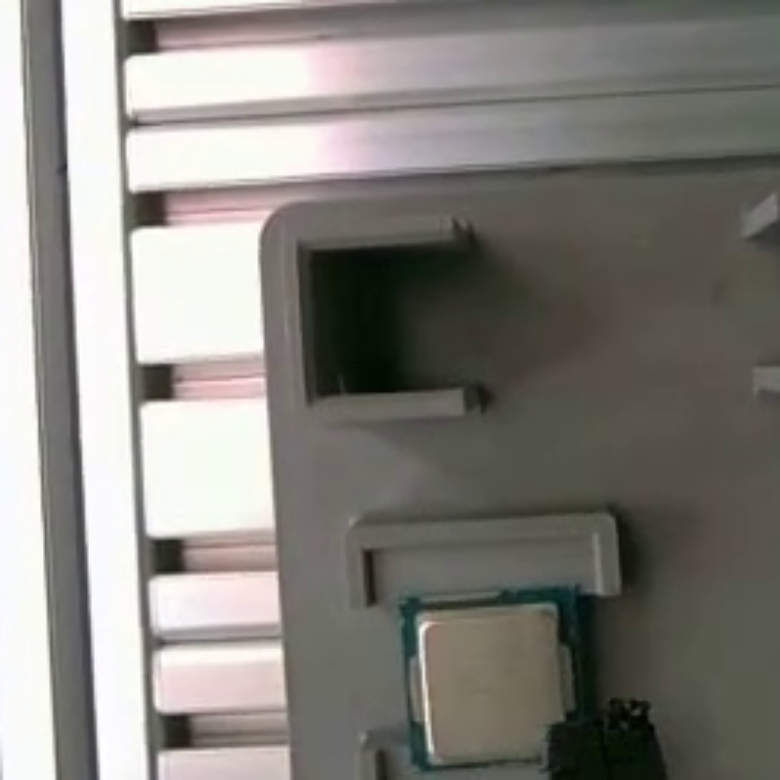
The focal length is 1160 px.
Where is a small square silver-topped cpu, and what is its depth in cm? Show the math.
Position in the image: (494, 667)
Opposite edges: (411, 687), (572, 679)
Size in pixels = sqrt((572 - 411)^2 + (687 - 679)^2) = 161 px
Physical size: about 3.4 cm
Distance = focal length * physical size / size in pixels = 1160 * 3.4 / 161 = 24.5 cm
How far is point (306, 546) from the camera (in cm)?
25.7
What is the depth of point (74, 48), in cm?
26.8
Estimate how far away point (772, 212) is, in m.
0.221
